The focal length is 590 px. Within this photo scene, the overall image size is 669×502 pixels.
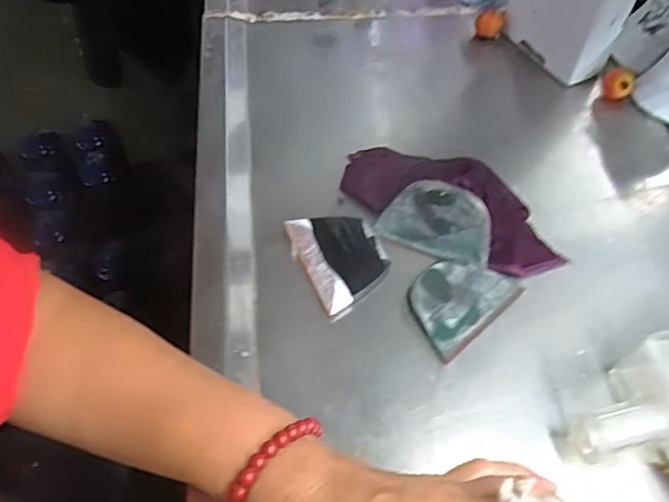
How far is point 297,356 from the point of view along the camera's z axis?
397 mm

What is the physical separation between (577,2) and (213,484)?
1.632 ft

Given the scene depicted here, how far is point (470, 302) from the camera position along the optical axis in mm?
415

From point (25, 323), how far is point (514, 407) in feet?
0.97

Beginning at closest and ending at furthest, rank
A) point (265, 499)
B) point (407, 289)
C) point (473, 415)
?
point (265, 499)
point (473, 415)
point (407, 289)

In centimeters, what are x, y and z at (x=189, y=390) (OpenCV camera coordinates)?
(-7.3, 7.0, 29.4)

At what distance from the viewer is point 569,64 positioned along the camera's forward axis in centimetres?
55.3

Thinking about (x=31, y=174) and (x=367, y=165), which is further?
(x=31, y=174)

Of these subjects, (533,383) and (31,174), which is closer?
(533,383)

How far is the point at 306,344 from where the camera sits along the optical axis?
40.3 cm

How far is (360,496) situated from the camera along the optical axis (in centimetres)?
24.6

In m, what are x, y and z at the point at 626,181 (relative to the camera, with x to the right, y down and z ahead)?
(0.267, -0.063, 0.540)

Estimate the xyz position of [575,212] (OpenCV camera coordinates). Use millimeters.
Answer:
(197, -32, 481)

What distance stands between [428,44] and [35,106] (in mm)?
1253

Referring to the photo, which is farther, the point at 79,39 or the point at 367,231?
the point at 79,39

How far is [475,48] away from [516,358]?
35.2cm

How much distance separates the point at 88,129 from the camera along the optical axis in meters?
1.16

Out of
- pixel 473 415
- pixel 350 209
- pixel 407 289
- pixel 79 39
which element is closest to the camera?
pixel 473 415

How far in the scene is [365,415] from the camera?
0.37 m

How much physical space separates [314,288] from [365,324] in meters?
0.05

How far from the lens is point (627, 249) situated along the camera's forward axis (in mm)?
464

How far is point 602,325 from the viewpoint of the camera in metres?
0.42

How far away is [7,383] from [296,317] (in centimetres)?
18.5
